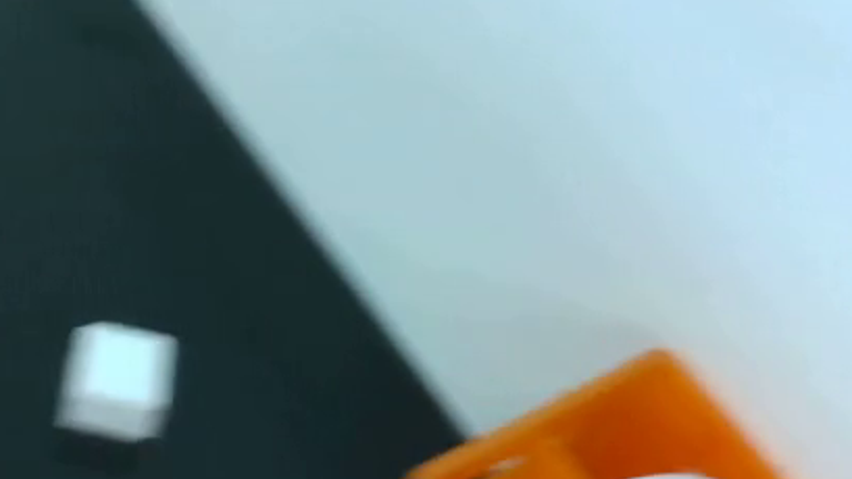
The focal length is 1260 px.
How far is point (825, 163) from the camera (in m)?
0.44
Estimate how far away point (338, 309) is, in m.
0.57
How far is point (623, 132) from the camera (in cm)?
49.9
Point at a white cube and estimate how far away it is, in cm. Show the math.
Position in the image: (119, 367)
Endpoints: (108, 435), (128, 327)
Size in the image = √((128 - 108)² + (435 - 327)²) = 110 px
True size ≈ 4.6 cm
Distance from the camera = focal length × true size / size in the image = 1260 × 4.6 / 110 = 52.7 cm
